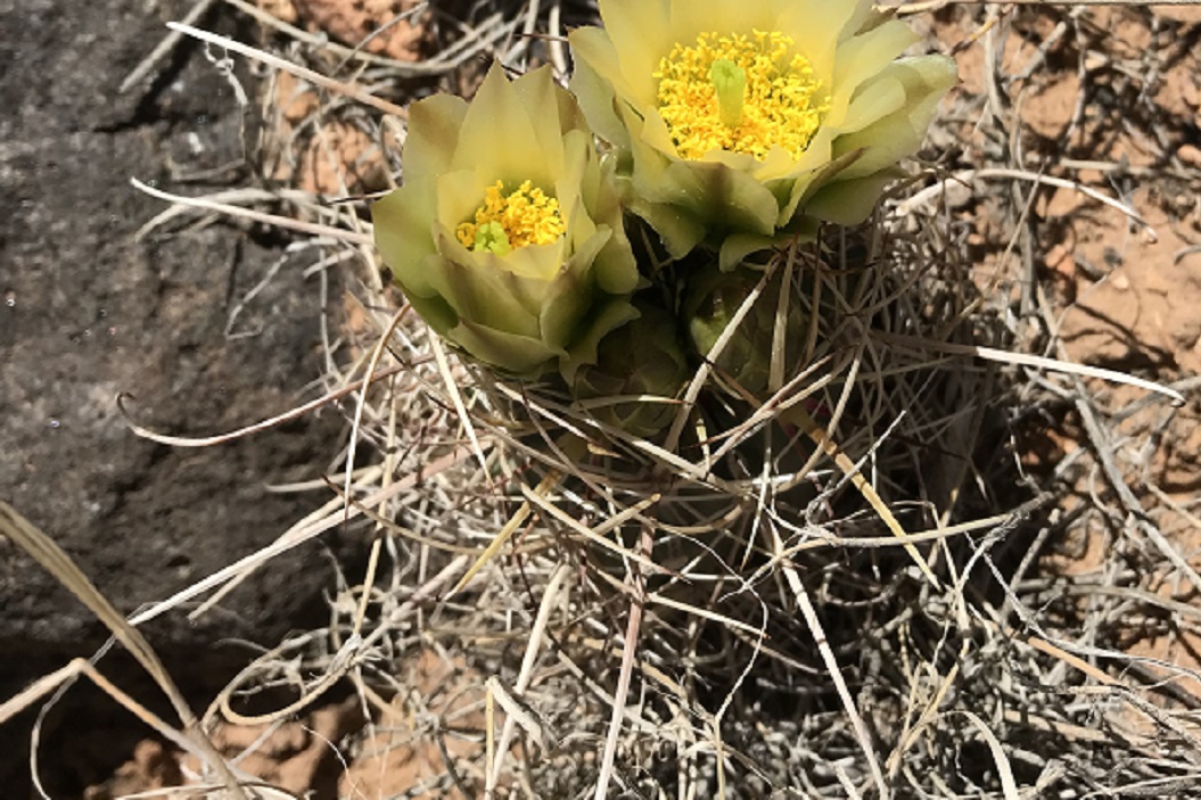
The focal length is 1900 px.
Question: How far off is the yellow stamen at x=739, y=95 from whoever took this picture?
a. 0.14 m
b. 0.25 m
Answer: b

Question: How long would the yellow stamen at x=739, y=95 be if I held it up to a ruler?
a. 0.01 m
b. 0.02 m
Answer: b

